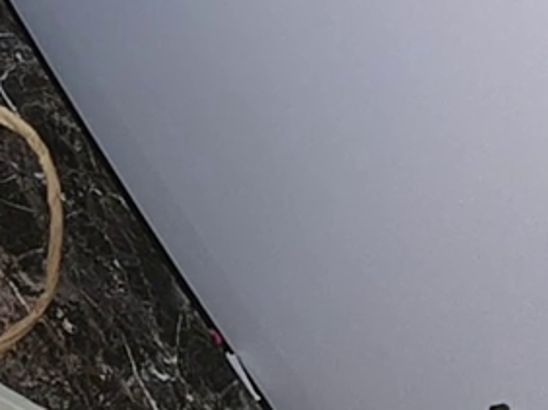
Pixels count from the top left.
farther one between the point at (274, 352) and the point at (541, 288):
point at (274, 352)
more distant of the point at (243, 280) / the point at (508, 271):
point at (243, 280)
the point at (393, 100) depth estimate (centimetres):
63.0
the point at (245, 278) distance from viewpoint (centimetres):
74.2
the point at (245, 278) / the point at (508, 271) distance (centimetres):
28.7
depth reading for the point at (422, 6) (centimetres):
60.0
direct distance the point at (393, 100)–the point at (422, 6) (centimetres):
9.4
